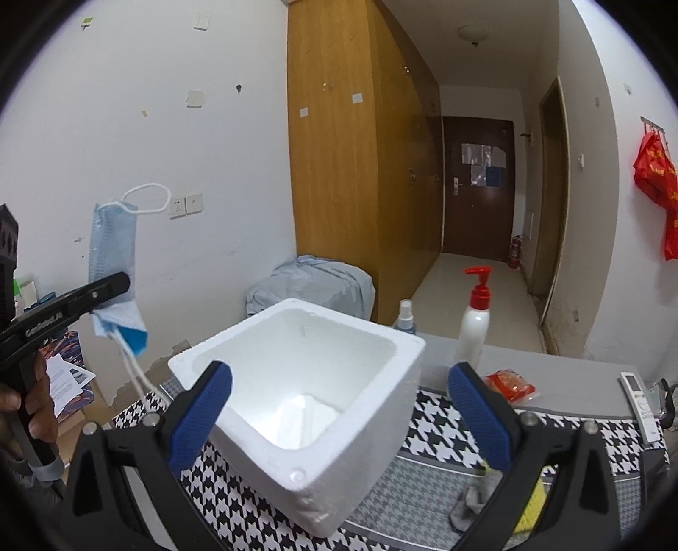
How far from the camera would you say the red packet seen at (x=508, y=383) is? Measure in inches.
12.6 inches from the camera.
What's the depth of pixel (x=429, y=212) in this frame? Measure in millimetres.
About 2579 millimetres.
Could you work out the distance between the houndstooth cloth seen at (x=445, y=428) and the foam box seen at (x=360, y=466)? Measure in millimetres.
Somewhere around 190 millimetres.
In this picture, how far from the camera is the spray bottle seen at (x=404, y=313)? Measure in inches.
14.7 inches, roughly.
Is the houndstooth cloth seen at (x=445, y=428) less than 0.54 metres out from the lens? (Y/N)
Y
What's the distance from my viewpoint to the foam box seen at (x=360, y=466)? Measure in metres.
The foam box seen at (x=360, y=466) sits about 0.166 metres away.
